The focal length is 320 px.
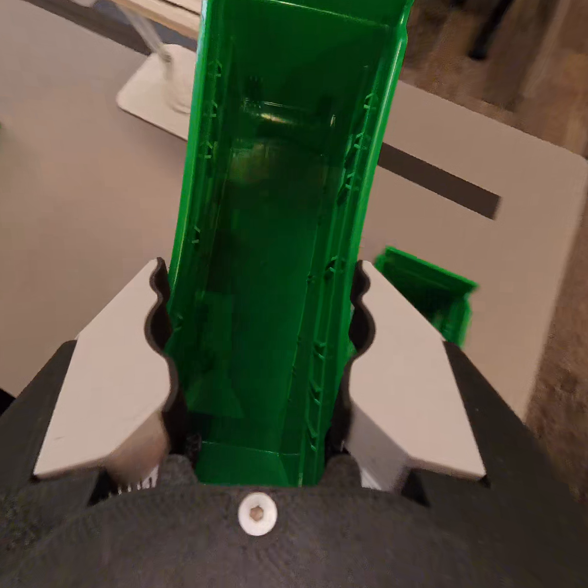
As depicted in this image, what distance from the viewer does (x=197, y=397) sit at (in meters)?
0.217

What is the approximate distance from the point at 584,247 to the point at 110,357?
1.734 m

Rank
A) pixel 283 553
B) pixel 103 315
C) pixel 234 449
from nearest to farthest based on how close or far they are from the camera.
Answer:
1. pixel 283 553
2. pixel 103 315
3. pixel 234 449

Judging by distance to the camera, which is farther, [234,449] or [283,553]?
[234,449]

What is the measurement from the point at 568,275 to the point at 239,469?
1.542 metres

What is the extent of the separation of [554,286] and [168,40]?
77.6 cm

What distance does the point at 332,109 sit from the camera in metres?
0.236

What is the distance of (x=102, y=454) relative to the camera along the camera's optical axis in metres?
0.058

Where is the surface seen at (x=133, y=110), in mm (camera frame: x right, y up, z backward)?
(-276, 314, -523)

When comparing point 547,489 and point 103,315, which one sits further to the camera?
point 103,315

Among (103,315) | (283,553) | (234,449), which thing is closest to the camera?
(283,553)

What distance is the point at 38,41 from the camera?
54.4 centimetres

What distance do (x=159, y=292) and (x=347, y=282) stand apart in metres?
0.085

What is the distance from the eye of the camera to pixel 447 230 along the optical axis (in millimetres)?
531

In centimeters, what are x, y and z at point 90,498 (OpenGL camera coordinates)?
(-3.4, -3.4, -5.2)

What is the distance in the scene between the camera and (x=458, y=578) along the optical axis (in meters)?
0.046

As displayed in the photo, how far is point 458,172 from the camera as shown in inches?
22.23

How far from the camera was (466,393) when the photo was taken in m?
0.078

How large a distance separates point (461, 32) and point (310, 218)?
2012mm

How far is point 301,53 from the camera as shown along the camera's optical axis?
0.203 metres

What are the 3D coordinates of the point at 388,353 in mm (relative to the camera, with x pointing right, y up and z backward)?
(24, -15, -87)

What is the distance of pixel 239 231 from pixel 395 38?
138 mm
